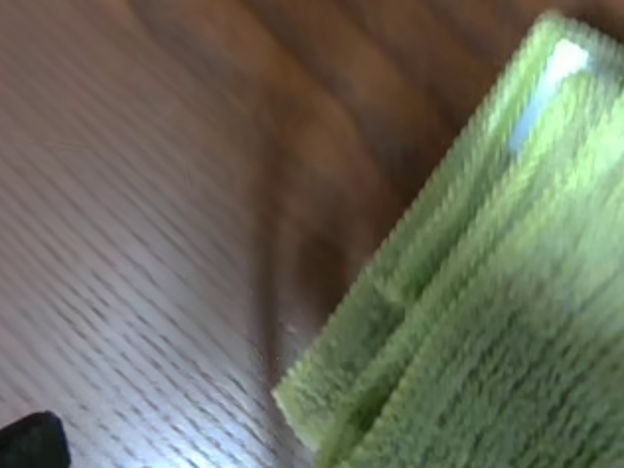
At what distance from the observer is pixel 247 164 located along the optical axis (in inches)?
5.79

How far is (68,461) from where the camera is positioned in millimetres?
100

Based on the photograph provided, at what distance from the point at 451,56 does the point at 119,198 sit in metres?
0.083

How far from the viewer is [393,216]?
13.9 centimetres

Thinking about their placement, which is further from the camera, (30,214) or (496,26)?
(30,214)

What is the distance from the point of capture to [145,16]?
0.504 ft

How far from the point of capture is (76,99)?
157mm

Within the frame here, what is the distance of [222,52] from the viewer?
0.488 ft

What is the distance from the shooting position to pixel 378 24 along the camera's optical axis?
14.0 cm

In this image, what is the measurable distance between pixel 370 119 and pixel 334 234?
0.026 metres

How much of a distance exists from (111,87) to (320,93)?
5.0 cm

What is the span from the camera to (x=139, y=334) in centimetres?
15.3

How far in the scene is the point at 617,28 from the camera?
12.9 cm

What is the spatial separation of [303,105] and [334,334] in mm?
51

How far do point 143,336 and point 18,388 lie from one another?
0.114ft

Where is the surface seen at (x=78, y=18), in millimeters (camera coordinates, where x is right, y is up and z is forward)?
(-55, 51, 158)

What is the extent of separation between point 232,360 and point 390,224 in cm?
4.7

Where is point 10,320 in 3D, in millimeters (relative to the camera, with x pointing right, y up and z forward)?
(-72, -21, 161)

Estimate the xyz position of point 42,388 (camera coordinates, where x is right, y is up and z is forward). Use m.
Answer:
(-0.064, -0.037, 0.158)
